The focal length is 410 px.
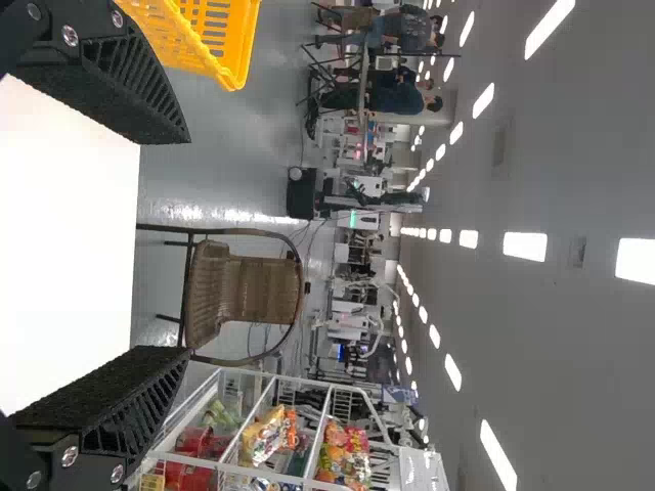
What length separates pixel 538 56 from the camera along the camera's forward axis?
4.466 meters

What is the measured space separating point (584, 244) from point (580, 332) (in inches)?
27.38

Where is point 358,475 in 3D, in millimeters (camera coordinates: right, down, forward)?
(106, 927, 1594)

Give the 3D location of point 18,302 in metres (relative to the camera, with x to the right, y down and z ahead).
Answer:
(-0.347, 0.066, 0.442)

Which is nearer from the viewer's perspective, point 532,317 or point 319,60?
point 532,317

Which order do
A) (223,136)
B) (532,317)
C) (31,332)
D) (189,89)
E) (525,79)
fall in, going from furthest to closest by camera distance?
1. (525,79)
2. (532,317)
3. (223,136)
4. (189,89)
5. (31,332)

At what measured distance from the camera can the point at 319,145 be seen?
6245 millimetres

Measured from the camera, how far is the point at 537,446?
3642 millimetres

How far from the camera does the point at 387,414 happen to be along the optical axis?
4.132 metres

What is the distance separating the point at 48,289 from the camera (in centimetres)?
48.0

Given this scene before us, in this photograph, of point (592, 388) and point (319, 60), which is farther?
point (319, 60)

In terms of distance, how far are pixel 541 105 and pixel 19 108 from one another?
4.826 m

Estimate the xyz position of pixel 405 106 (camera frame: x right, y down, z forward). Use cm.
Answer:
(102.3, -189.8, 558.6)

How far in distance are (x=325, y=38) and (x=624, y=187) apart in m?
3.982

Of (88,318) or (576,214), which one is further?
(576,214)

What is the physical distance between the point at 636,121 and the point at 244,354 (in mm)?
3524

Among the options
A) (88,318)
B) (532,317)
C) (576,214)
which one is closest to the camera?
(88,318)

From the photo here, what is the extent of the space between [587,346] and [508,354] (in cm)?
161.1

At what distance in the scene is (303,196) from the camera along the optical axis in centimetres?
450.7

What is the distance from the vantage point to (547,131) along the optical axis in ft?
13.388

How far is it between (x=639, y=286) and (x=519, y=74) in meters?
3.510

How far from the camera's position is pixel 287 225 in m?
4.671

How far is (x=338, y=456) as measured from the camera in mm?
1645
